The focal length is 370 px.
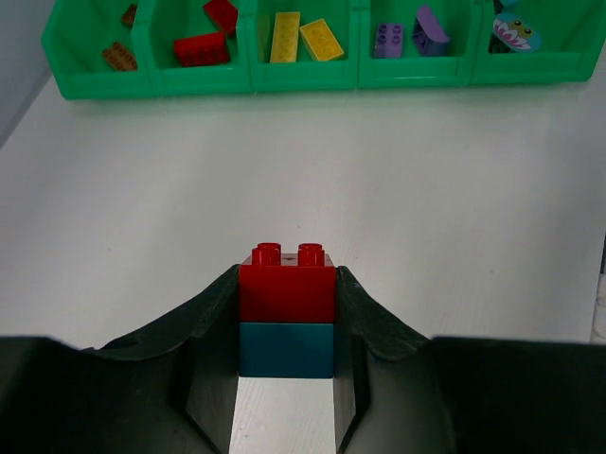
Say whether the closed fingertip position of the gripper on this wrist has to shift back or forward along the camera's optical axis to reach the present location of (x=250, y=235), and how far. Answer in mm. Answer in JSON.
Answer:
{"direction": "forward", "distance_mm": 245}

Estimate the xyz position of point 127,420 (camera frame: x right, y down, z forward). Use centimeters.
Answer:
(-2.5, 2.8, 5.4)

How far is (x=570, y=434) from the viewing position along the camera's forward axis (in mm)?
29

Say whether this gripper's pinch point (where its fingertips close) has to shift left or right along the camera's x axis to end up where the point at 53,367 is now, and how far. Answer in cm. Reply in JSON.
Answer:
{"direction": "left", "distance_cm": 2.0}

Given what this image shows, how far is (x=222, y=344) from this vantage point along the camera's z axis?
3.97 inches

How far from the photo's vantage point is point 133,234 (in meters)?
0.411

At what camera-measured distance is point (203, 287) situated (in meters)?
0.381

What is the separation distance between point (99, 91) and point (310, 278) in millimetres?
448

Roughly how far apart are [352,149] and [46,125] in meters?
0.398

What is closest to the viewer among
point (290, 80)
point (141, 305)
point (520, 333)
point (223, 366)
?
point (223, 366)

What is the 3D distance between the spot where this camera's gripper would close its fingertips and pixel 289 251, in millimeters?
235

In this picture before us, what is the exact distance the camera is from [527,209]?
37.1 centimetres

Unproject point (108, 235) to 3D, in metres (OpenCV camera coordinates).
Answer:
(-0.215, 0.003, 0.414)

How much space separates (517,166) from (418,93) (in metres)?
0.137

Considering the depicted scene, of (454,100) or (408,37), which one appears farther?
(408,37)

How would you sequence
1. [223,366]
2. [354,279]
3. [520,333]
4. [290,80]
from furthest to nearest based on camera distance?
[290,80]
[520,333]
[354,279]
[223,366]

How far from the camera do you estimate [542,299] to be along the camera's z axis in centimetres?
34.2

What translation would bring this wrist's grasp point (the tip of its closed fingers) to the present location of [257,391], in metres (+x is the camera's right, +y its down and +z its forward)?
(-0.034, 0.130, 0.193)

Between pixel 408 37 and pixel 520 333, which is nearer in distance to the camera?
pixel 520 333

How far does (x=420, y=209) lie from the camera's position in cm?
38.3

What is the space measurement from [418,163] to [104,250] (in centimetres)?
35.9

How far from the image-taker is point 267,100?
45.1 cm

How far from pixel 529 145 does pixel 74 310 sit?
517 millimetres

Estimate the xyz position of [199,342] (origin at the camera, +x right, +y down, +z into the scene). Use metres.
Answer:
(-0.021, 0.023, 0.079)

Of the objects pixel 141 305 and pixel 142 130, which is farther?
pixel 142 130

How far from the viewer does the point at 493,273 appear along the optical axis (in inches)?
13.94

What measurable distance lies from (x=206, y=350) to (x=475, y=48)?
1.366 feet
